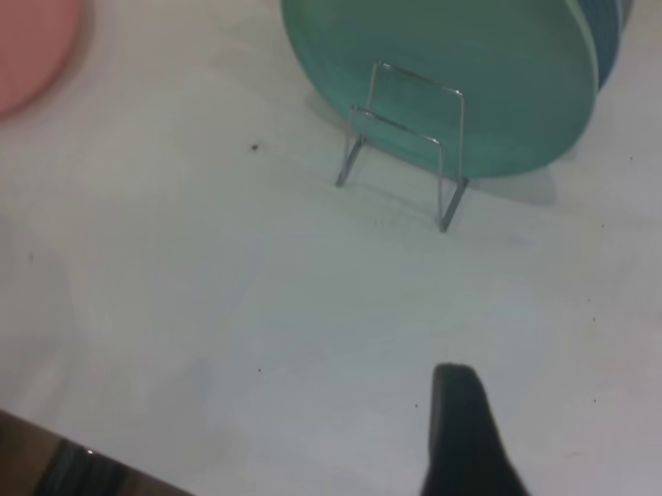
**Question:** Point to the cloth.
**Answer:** I can't find the cloth in this picture.

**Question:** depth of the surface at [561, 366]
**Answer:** 410 millimeters

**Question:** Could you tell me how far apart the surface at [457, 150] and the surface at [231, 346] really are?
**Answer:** 209 millimeters

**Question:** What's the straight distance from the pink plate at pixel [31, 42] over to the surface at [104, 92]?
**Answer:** 81 millimeters

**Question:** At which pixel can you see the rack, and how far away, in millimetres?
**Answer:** [452, 208], 456 millimeters

